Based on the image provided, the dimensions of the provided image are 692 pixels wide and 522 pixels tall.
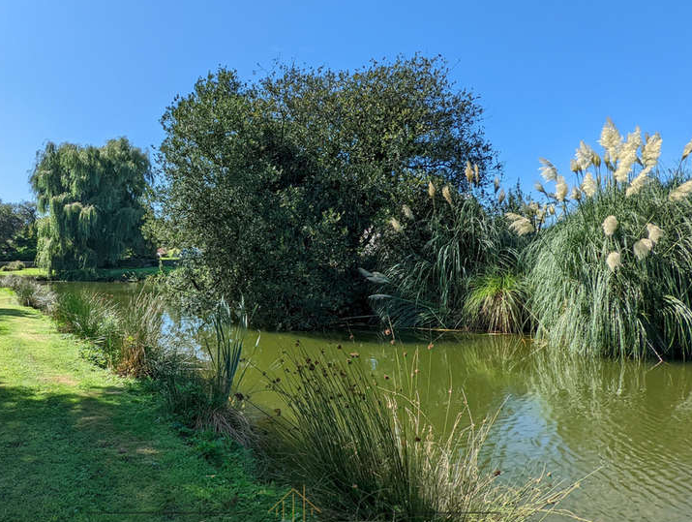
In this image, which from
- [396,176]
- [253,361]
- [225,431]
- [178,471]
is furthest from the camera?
[396,176]

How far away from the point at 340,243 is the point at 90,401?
20.8 ft

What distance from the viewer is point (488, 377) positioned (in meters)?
6.00

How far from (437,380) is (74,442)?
13.1 feet

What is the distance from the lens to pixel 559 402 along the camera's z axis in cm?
500

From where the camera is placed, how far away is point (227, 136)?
9629 mm

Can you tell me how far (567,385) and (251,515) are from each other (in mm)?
4396

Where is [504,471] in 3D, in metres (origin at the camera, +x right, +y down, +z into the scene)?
(1.07, 1.44, 3.27)

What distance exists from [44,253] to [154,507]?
2361 cm

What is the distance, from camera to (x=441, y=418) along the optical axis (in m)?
4.38

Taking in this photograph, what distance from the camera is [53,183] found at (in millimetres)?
22572

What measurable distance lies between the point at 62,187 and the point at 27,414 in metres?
23.0

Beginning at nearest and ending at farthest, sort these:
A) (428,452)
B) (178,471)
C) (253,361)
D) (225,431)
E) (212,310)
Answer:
(428,452), (178,471), (225,431), (253,361), (212,310)

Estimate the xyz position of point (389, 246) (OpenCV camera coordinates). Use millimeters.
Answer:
(931, -321, 10712)

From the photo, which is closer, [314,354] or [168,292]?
[314,354]

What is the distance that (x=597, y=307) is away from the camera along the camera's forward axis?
6.93 meters

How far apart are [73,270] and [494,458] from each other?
23572mm

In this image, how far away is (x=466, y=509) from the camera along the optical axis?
202 cm

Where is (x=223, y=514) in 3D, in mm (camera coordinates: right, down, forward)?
(-692, 1417, 2483)

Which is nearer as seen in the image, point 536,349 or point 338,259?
point 536,349

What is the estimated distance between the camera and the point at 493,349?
7861 millimetres

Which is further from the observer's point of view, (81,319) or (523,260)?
(523,260)

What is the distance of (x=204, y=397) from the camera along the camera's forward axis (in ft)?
13.7
